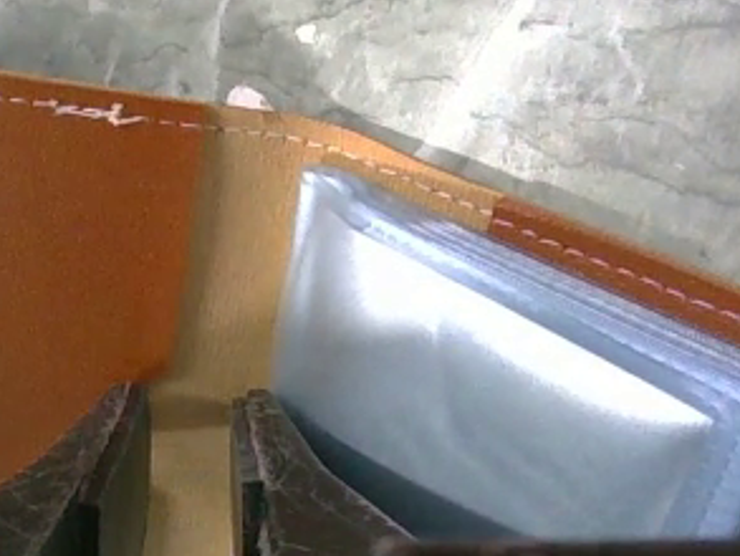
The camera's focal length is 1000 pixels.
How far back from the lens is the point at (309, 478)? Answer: About 105 mm from the camera.
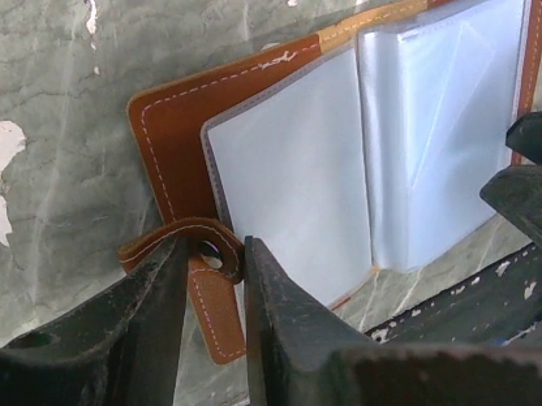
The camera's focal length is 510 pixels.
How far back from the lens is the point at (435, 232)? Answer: About 199 mm from the camera.
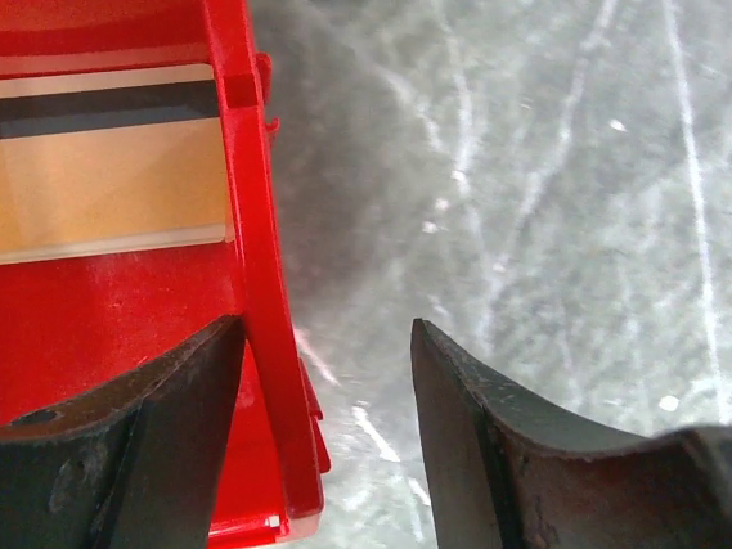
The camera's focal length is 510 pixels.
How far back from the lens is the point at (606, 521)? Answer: About 48 mm from the camera.
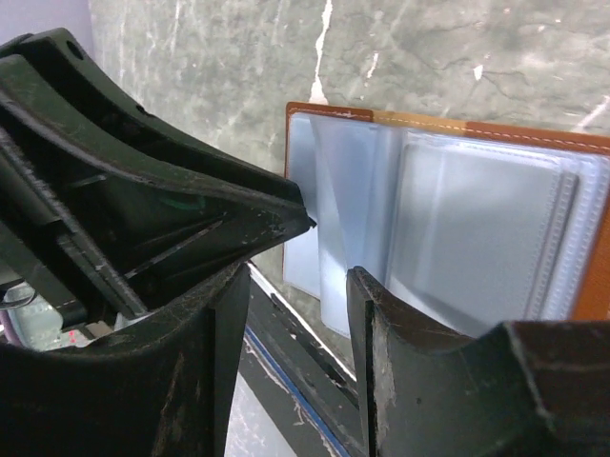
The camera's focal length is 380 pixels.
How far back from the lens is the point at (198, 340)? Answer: About 88 mm from the camera.
